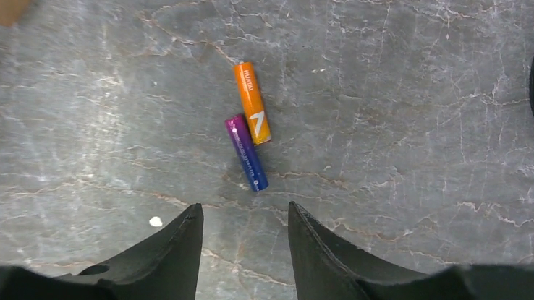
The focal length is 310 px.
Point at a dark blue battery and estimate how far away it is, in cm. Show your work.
Pixel: (237, 129)
Edges: (233, 117), (260, 189)
Apparent size = sqrt((260 - 233)^2 + (189 - 117)^2) = 77 px
Real size ≈ 4.2 cm
Depth = focal length * real size / apparent size = 310 * 4.2 / 77 = 16.9 cm
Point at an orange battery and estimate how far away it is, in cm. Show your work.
Pixel: (244, 70)
Edges: (241, 63), (262, 142)
Apparent size = sqrt((262 - 241)^2 + (142 - 63)^2) = 82 px
Real size ≈ 4.2 cm
Depth = focal length * real size / apparent size = 310 * 4.2 / 82 = 15.9 cm
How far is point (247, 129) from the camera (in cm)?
17.1
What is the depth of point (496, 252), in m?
0.209
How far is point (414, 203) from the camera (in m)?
0.195
